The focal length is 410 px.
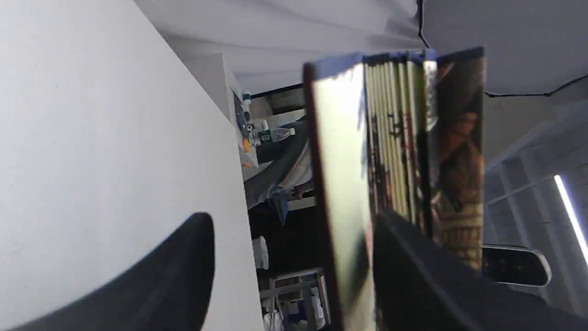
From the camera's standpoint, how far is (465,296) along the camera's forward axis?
0.07 metres

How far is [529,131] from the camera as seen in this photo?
3906 millimetres

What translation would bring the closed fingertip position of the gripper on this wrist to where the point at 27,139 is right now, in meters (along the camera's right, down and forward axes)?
(-0.148, -0.031, 0.113)

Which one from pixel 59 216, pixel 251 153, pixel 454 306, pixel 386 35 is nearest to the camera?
pixel 454 306

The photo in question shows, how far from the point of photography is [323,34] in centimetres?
204.6

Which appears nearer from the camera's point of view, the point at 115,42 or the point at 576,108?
the point at 115,42

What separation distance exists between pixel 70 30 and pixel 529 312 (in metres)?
0.33

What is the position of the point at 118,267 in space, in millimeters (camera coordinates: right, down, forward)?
(-124, 92, 302)

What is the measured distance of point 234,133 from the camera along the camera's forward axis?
86.2cm

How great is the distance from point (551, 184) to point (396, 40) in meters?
2.72

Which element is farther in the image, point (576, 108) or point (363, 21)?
point (576, 108)

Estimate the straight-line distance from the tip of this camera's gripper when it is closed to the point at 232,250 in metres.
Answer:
0.55

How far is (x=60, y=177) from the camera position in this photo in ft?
0.84

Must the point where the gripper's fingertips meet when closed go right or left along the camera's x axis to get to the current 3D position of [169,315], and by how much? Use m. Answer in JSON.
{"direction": "left", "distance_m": 0.024}

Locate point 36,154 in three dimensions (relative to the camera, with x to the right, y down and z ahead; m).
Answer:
(-0.145, 0.007, 0.240)

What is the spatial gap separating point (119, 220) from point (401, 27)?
2111 mm

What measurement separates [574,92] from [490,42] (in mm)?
2092

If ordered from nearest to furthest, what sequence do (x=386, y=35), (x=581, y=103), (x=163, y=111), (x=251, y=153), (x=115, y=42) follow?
(x=115, y=42) < (x=163, y=111) < (x=251, y=153) < (x=386, y=35) < (x=581, y=103)

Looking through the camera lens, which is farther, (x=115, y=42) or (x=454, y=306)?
(x=115, y=42)

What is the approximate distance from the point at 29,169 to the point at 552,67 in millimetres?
2195

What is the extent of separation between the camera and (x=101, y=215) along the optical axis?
293 mm

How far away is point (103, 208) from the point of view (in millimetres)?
298

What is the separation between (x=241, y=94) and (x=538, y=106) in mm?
2963

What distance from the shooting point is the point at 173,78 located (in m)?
0.53

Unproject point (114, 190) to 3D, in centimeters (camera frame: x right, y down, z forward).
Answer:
(-13.4, 3.8, 31.8)

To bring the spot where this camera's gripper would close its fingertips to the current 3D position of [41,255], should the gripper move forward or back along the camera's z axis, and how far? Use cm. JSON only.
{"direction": "forward", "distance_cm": 10.4}

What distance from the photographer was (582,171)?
356.0 cm
